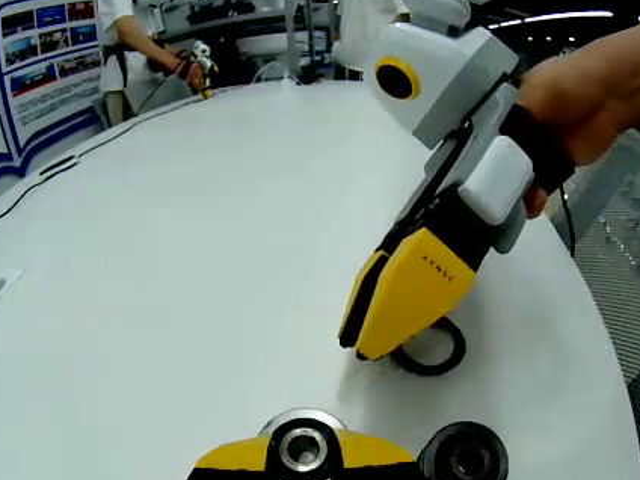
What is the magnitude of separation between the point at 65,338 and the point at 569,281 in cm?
41.6

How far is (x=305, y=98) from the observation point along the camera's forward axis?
0.894 metres

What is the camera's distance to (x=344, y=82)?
4.259 feet

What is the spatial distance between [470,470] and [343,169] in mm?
350

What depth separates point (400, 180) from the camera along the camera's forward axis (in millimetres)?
369

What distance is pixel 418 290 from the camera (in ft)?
0.352

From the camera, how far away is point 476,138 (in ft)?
0.391

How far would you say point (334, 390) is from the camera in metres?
0.151

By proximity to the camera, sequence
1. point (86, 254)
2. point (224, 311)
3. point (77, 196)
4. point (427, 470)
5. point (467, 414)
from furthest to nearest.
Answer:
point (77, 196) > point (86, 254) > point (224, 311) > point (467, 414) > point (427, 470)

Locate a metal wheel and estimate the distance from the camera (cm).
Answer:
(302, 452), 11.3 cm

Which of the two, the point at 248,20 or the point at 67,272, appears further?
the point at 248,20

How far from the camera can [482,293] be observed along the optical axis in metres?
0.209

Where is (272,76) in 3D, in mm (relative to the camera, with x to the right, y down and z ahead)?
(-242, -916, 1595)

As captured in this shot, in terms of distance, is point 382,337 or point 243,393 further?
point 243,393

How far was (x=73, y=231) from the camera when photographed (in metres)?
0.307

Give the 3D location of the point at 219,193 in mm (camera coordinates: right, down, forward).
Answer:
(-112, -54, 349)

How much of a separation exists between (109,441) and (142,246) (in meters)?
0.189

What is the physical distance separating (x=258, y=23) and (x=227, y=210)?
7.940 feet
